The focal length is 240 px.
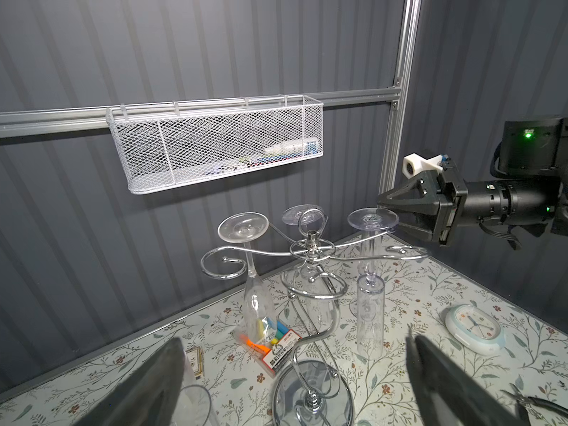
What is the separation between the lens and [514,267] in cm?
60.7

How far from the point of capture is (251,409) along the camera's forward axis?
1.438 feet

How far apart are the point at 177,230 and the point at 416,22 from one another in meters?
0.84

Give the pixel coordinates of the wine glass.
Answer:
(370, 306)

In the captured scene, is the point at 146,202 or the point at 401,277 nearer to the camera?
the point at 146,202

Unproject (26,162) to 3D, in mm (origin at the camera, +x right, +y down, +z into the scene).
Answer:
(-426, -78, 420)

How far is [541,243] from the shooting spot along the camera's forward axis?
54.5 centimetres

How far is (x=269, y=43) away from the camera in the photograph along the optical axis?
1.742 ft

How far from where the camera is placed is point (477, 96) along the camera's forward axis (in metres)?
0.59

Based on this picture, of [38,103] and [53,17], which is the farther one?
[38,103]

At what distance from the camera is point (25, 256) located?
46.5 cm

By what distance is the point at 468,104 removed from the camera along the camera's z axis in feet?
1.99

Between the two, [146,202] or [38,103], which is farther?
[146,202]

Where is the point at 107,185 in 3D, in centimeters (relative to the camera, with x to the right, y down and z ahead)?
(-34.2, -5.1, 48.5)

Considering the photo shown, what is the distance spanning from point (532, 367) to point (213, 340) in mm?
669

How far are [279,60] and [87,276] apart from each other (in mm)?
610

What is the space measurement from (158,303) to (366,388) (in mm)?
522

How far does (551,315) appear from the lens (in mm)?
562
